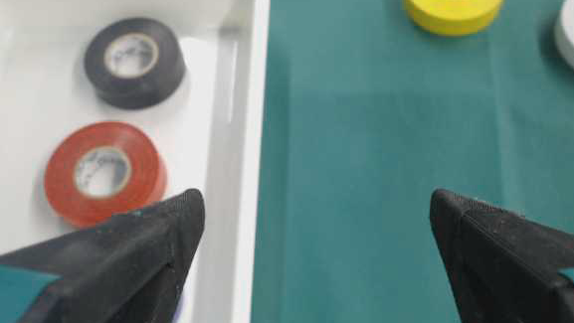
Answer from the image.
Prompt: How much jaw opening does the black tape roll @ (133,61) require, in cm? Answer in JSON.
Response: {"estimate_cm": 6.5}

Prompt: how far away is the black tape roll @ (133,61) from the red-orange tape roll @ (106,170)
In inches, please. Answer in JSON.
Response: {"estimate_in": 3.5}

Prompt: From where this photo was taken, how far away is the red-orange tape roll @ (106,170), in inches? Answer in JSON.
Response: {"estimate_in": 16.9}

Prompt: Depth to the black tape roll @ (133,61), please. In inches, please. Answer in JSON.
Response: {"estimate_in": 18.2}

